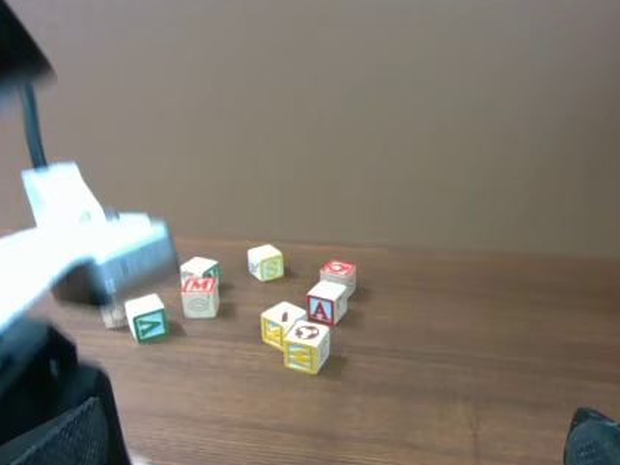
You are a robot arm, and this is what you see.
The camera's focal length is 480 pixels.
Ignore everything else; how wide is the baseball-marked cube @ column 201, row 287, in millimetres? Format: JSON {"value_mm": 36}
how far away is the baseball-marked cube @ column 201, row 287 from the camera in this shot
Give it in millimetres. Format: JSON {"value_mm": 476}
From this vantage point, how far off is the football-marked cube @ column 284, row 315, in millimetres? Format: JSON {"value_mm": 429}
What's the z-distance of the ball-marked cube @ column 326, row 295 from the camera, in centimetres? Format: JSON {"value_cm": 46.0}
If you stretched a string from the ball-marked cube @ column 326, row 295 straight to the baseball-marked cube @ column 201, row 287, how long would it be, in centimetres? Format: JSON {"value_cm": 12.6}
